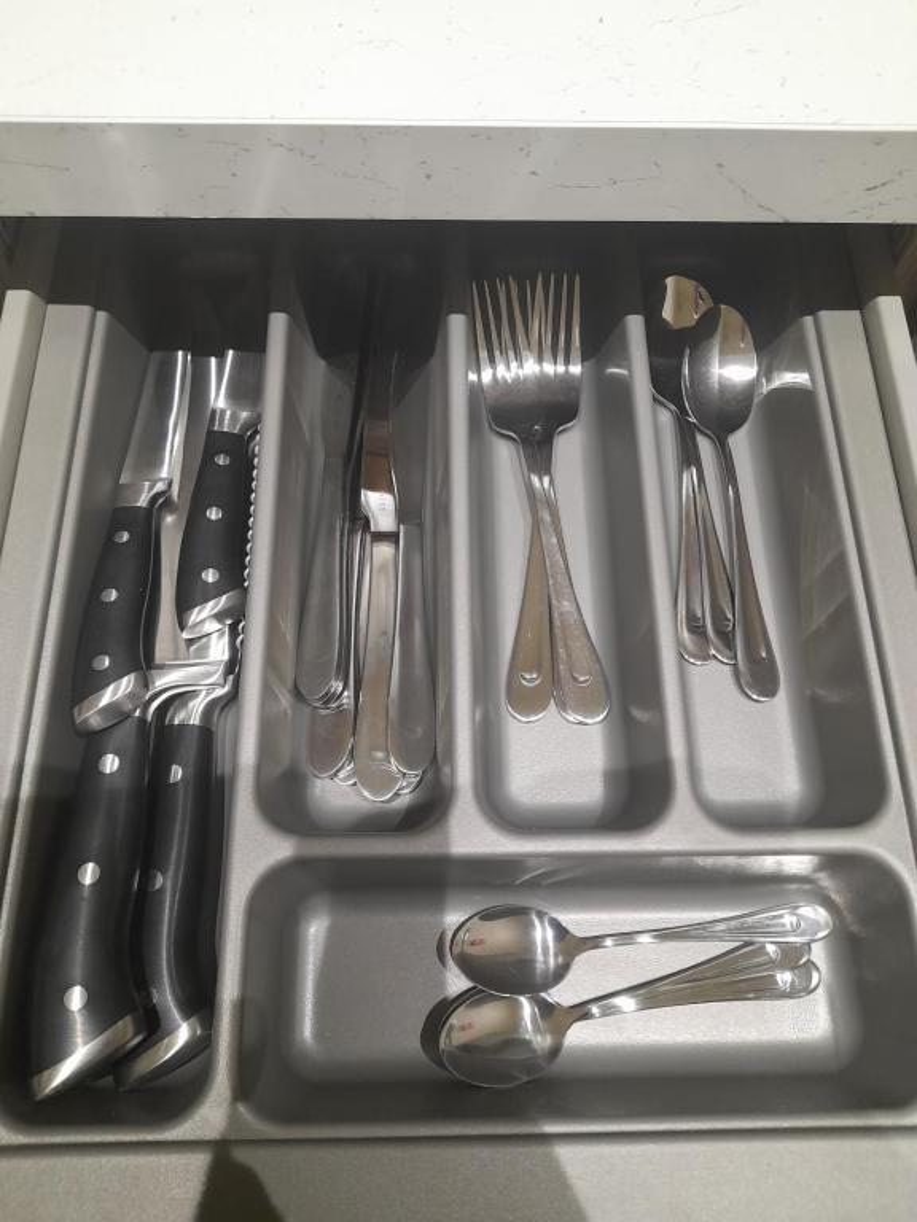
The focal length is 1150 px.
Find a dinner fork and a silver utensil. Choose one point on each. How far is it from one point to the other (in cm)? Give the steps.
Dinner fork: pixel (535, 420), depth ≈ 53.1 cm
Silver utensil: pixel (379, 586), depth ≈ 48.4 cm
Offset across the image ≈ 10.4 cm
Depth offset = 53.1 − 48.4 = 4.7 cm
Total distance = √(offset across the image² + depth offset²) = √(10.4² + 4.7²) = 11.4 cm
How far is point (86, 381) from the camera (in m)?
0.472
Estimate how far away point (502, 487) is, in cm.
53.0
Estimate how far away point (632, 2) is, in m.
0.388
